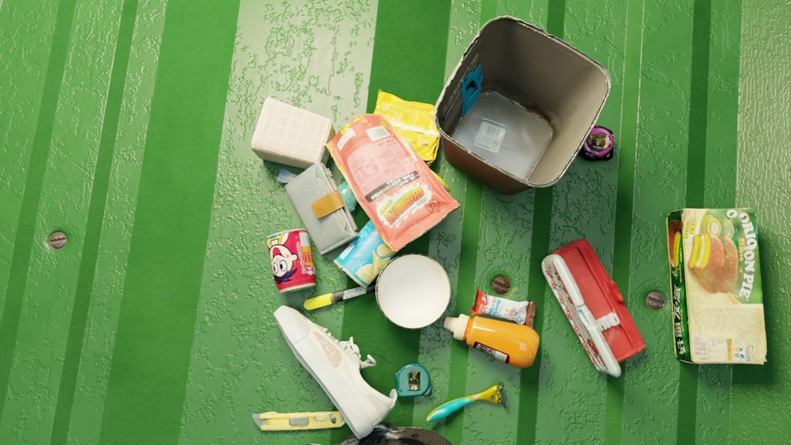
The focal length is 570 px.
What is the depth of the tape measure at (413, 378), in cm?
90.4
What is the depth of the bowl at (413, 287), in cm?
89.8
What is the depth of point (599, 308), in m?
0.828
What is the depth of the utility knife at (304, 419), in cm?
91.0
